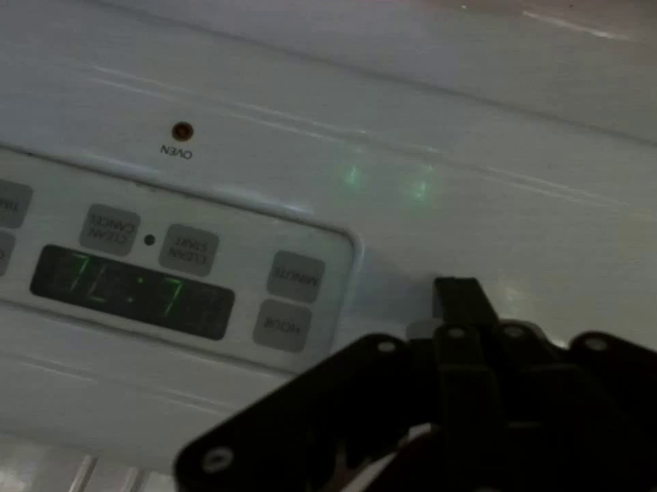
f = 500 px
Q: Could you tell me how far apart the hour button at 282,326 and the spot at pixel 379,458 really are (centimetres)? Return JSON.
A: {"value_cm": 7.4}
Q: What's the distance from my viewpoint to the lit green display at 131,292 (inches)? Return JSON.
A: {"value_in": 7.3}
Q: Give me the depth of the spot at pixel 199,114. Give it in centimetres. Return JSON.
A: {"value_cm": 19.1}
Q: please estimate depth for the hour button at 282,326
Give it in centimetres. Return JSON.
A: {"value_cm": 18.1}
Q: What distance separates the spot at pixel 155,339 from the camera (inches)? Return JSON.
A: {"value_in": 7.2}
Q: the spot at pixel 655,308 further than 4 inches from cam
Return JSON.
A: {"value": true}
